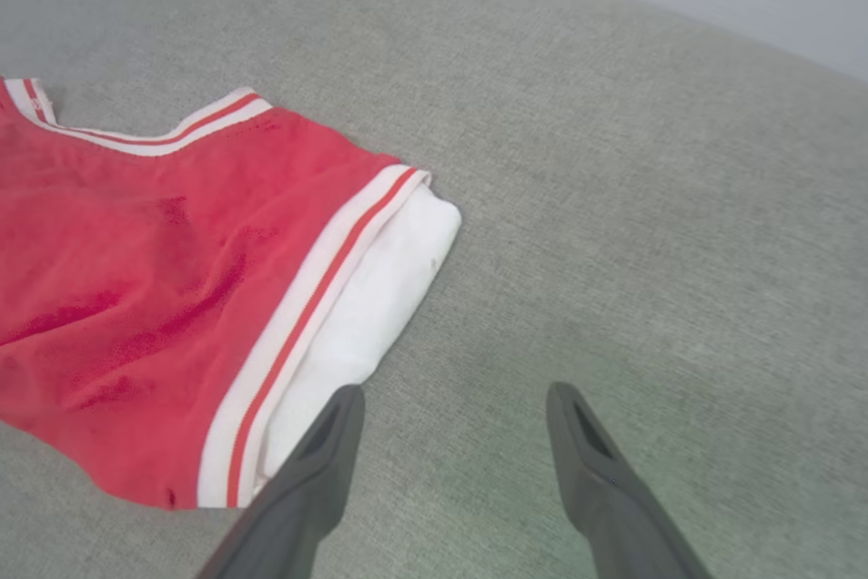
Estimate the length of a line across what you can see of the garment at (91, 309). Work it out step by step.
Real size ≈ 15.3 cm
Endpoints: (33, 434), (180, 123)
Size in pixels = sqrt((180 - 33)^2 + (434 - 123)^2) = 344 px
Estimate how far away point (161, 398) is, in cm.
16.2
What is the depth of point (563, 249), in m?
0.188
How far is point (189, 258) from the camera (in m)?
0.178
